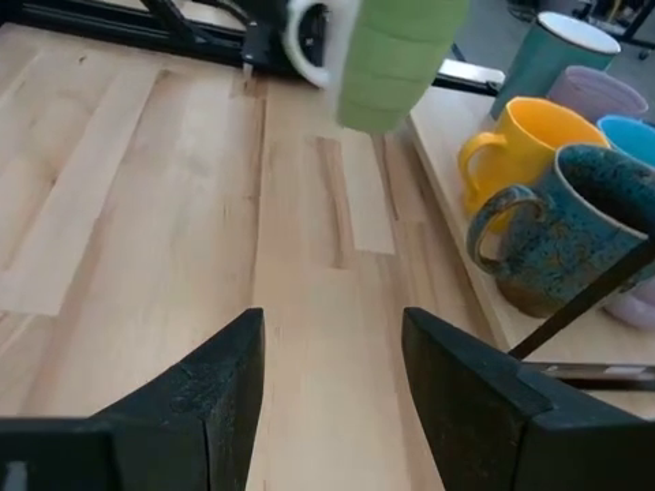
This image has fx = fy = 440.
Query: Going by the picture, should the dark mug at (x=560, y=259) be shifted right or left to make it less off-centre?
Result: left
Query: If I pad the canvas so the dark mug ends up centred, which side needs the extra padding, right or left?
Result: right
